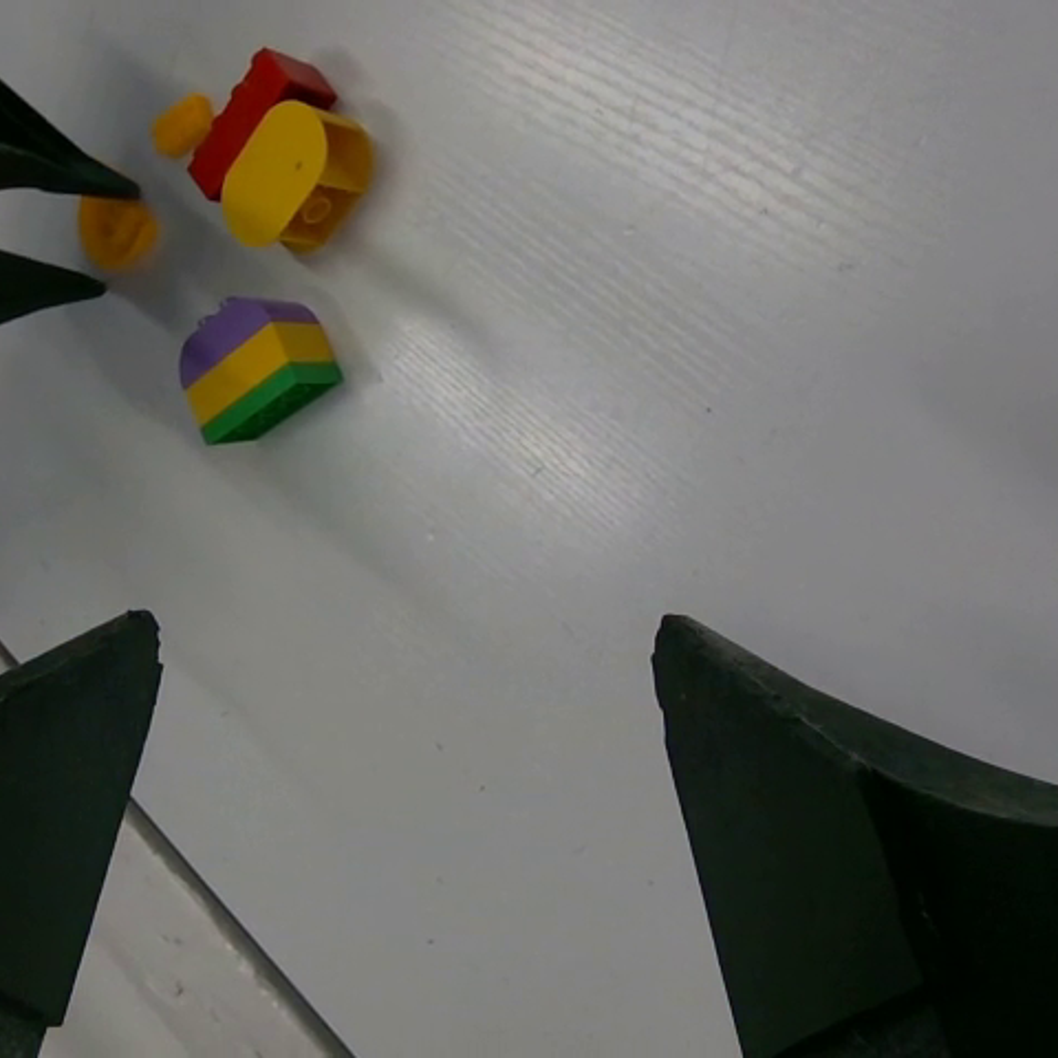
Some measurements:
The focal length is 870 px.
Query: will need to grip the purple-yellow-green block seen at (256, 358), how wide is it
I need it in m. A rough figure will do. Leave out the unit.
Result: 0.07
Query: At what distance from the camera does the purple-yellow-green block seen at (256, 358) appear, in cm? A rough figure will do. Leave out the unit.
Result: 37
